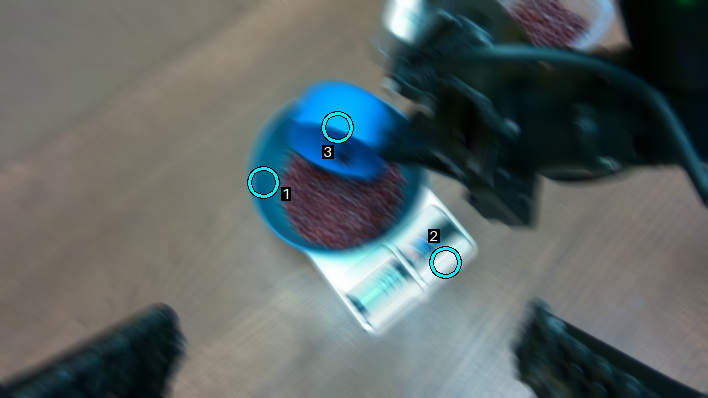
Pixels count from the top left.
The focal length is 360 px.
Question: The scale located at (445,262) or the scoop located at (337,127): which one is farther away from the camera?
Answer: The scale is the more distant one.

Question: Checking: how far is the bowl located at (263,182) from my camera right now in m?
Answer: Its depth is about 0.36 metres.

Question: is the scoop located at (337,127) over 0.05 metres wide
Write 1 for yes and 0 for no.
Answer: 1

